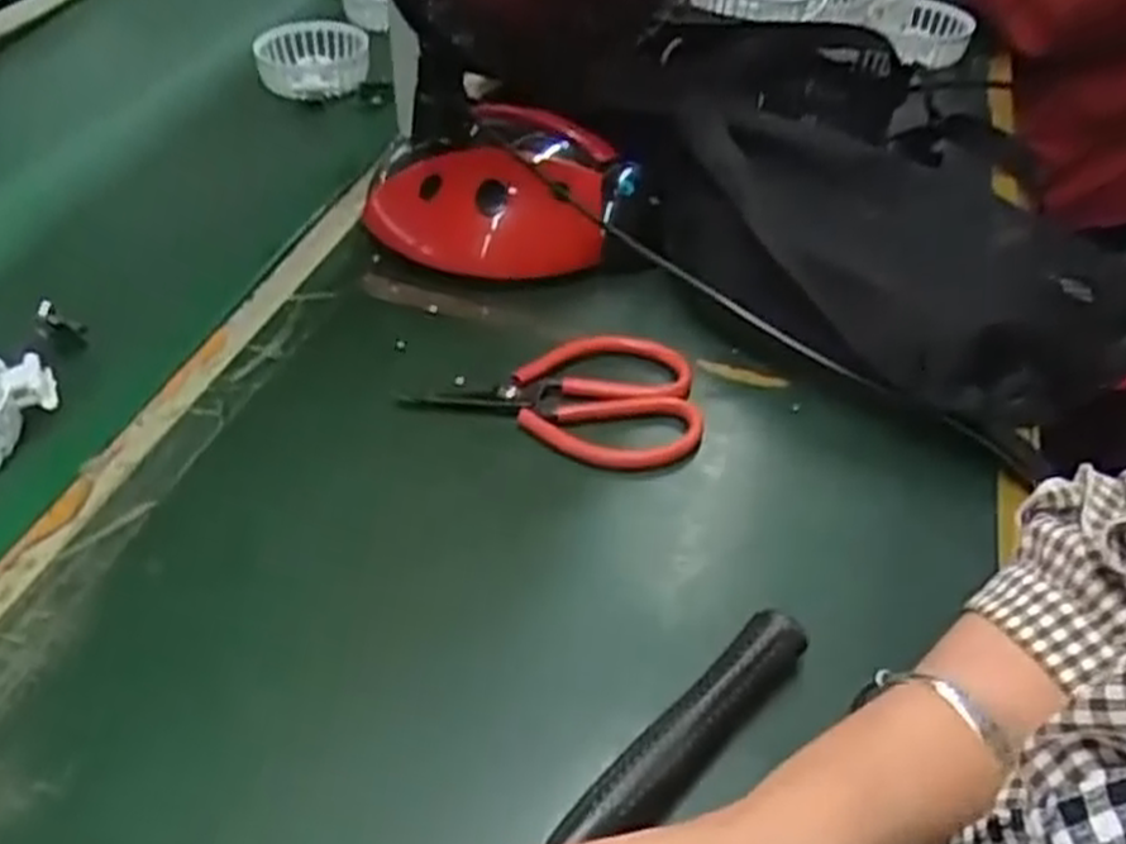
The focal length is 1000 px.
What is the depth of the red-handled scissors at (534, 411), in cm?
51.2
